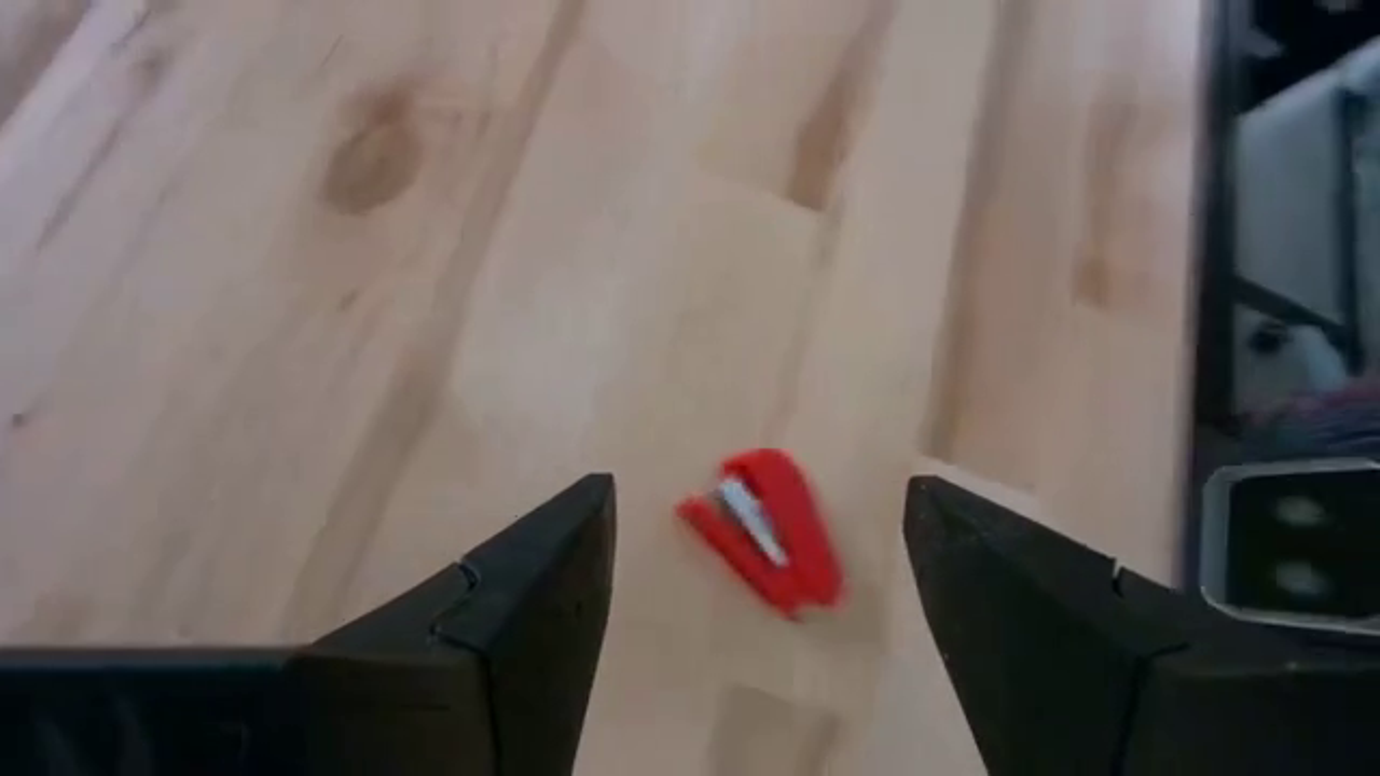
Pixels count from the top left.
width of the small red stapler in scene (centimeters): 2.4
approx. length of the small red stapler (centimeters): 3.9
